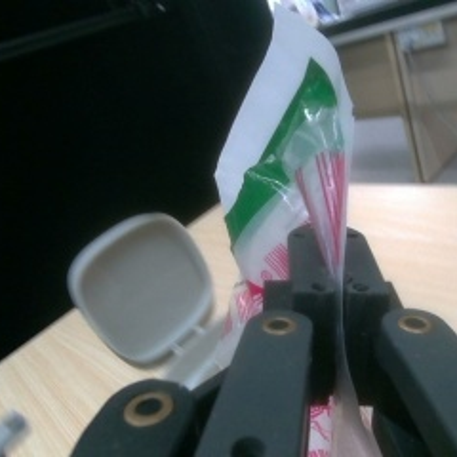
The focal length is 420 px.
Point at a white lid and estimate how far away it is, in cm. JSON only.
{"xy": [139, 280], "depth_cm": 23.8}
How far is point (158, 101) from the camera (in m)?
0.779
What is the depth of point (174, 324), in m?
0.256
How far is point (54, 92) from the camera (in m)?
0.654
